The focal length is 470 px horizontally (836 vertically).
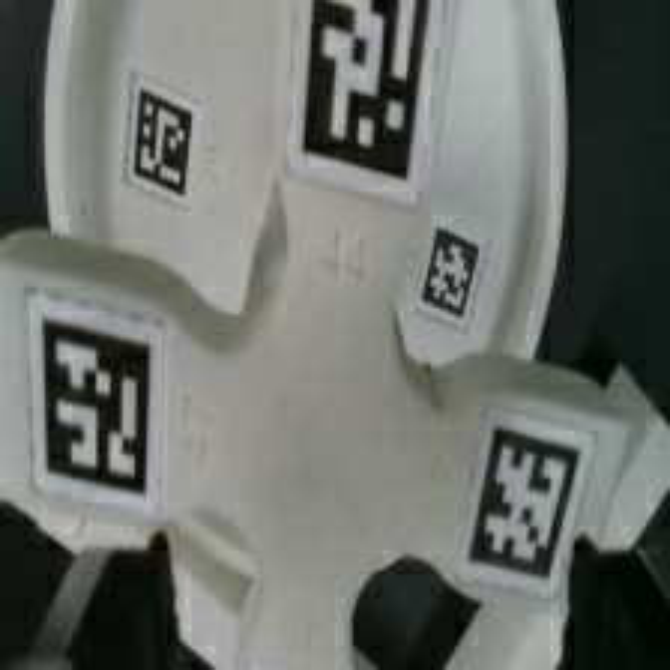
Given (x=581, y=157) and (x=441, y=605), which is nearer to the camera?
(x=581, y=157)

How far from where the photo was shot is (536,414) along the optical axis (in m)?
0.10

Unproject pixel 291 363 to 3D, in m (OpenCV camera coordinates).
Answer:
(-0.010, 0.004, 0.093)

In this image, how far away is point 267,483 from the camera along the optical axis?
9.9 cm

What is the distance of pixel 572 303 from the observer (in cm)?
21.6

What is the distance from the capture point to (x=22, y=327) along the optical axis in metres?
0.09

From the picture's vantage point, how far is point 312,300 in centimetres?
9.0

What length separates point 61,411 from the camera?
0.305 ft

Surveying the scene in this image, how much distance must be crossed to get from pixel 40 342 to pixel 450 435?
8.1 centimetres

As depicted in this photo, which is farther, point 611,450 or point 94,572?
point 611,450

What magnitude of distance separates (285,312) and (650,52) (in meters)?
0.18

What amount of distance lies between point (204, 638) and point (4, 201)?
5.23 inches

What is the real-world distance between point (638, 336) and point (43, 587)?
0.30 metres

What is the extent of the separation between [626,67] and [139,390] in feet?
0.65

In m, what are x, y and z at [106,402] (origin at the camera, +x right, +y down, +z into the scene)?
(-0.046, 0.008, 0.093)

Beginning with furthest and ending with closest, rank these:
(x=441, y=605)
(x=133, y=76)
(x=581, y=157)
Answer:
(x=441, y=605) → (x=581, y=157) → (x=133, y=76)

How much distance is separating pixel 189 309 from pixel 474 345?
0.15m

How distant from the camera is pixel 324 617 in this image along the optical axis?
0.11 m

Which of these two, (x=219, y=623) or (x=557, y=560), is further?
(x=219, y=623)

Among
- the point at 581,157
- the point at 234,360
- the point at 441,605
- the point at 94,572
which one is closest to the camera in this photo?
the point at 94,572

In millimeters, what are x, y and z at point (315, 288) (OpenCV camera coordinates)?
(-5, -4, 90)

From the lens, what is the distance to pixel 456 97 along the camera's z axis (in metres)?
0.19

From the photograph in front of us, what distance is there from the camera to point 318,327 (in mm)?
92
